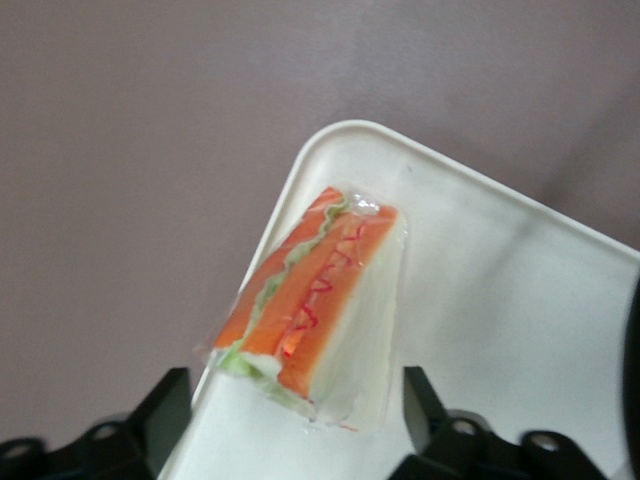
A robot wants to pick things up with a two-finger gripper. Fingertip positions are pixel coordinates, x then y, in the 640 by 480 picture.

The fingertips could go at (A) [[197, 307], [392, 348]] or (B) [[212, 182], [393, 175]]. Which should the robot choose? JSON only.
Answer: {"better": "A", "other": "misses"}

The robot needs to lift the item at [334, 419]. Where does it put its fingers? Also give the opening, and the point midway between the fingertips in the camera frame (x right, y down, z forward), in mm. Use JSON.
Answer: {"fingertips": [[196, 346], [401, 347]], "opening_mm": 86, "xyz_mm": [-13, 43, 156]}

